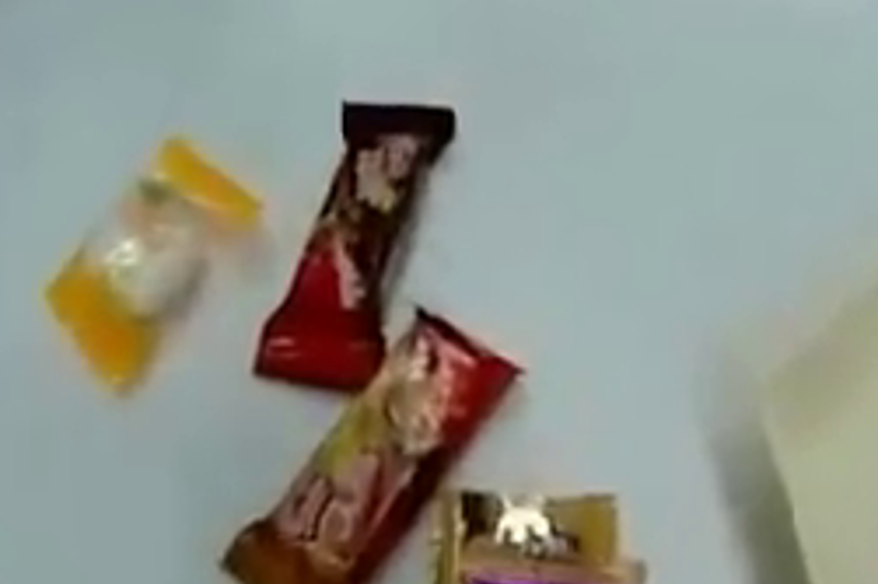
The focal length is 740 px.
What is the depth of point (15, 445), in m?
0.187
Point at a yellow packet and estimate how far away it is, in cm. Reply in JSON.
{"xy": [131, 278], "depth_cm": 19.2}
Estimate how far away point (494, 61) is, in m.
0.250
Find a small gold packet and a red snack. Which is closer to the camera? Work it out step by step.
Small gold packet: at (487, 529), depth ≈ 16.8 cm
Red snack: at (323, 337), depth ≈ 18.9 cm
Depths: 16.8 < 18.9
Closer to the camera: small gold packet
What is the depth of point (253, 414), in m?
0.189
